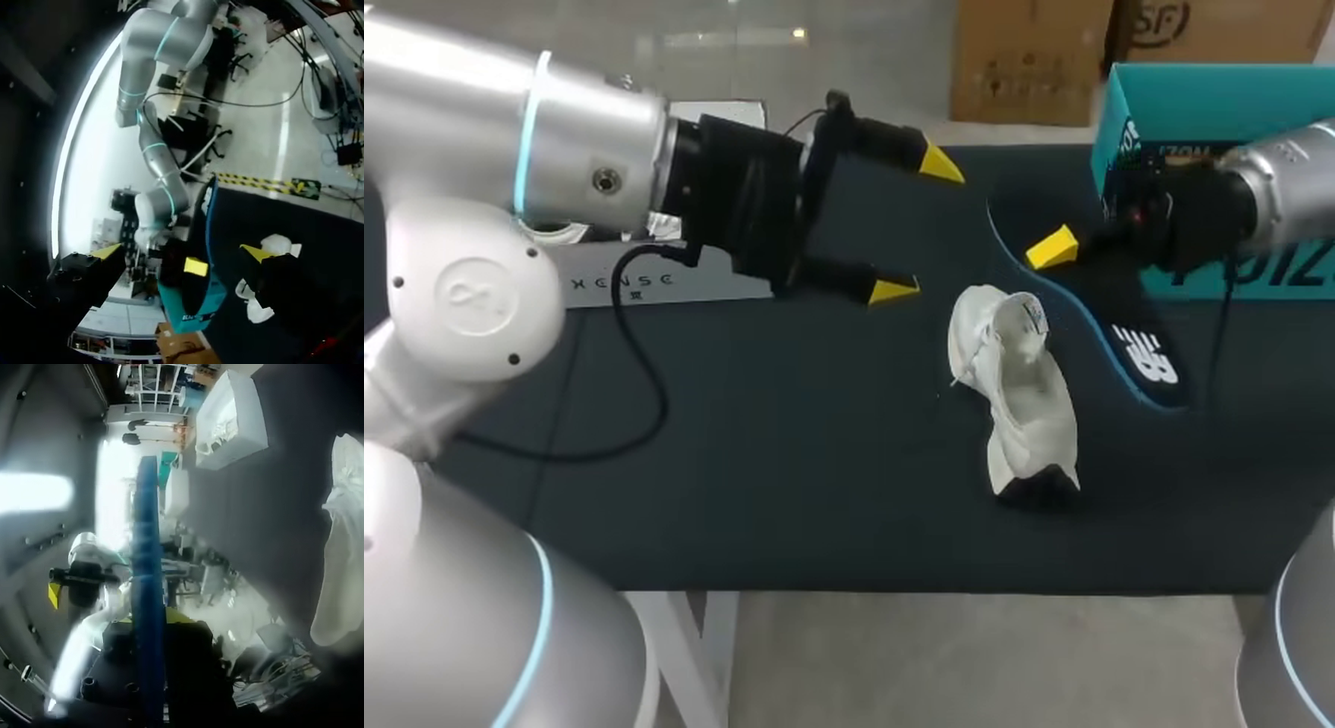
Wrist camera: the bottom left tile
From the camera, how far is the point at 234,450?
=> 41.9 centimetres
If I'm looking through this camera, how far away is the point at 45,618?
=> 209.1 centimetres
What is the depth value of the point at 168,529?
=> 450.9 centimetres
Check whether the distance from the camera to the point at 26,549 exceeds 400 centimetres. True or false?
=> false
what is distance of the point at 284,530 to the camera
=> 31.9 centimetres
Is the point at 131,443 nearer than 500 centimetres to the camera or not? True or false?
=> true
